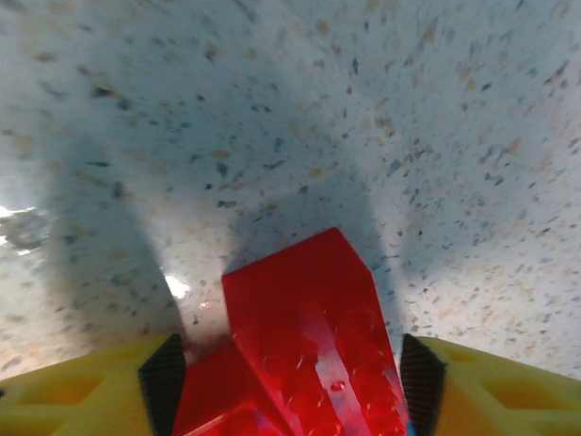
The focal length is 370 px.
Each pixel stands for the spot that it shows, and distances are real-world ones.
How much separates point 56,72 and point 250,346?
0.06 meters

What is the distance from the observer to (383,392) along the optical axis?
91 mm

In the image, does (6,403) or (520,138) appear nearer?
(6,403)

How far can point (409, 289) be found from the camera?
0.11m

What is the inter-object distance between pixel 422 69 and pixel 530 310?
0.10 metres

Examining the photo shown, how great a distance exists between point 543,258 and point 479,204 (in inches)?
1.58

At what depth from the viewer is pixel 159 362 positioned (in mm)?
77

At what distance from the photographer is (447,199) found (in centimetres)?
9.7

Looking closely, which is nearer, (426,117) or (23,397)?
(23,397)

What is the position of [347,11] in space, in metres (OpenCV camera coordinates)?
(0.011, -0.039, 0.068)

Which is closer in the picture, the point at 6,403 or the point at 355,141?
the point at 6,403

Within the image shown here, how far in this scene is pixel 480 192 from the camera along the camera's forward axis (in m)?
0.10

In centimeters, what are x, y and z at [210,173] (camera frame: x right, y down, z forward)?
(-1.7, -0.9, 7.6)

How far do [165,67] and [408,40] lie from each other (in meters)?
0.05

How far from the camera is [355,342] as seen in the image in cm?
8.3

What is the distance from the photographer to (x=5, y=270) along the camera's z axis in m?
0.07

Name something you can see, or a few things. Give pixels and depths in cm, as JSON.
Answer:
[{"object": "red brick", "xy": [306, 343], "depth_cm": 7.9}]

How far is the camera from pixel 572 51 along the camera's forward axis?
8.6 cm
